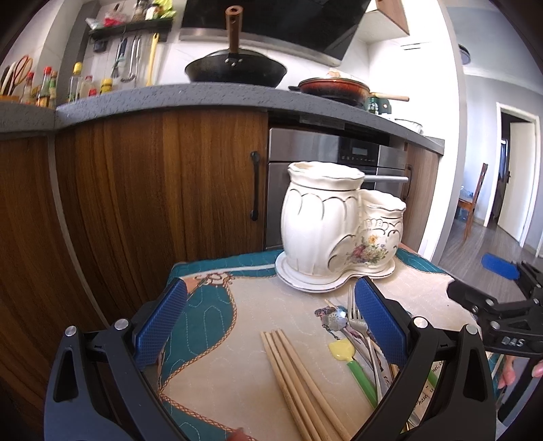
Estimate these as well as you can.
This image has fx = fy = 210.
**How far off is the ceramic holder at <339, 230> from the quilted mat at <216, 365>? Give it in m.**
0.177

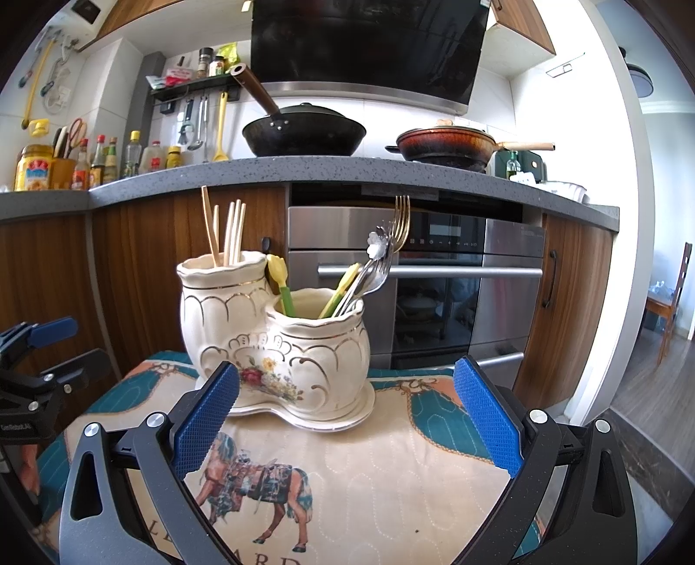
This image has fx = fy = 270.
**How far off is the flower-ended spoon at <378, 241> from the black wok at <304, 133>? Give it in m.**
0.503

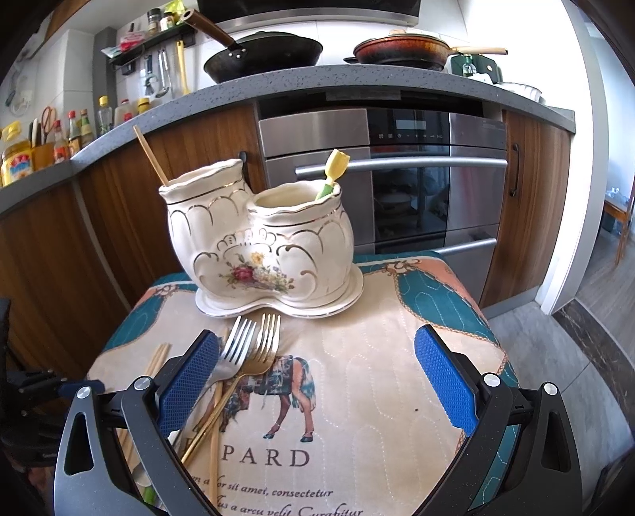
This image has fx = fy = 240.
**How far off is the holder at <254, 242> from the surface at <467, 130>? Give it in m.**
0.531

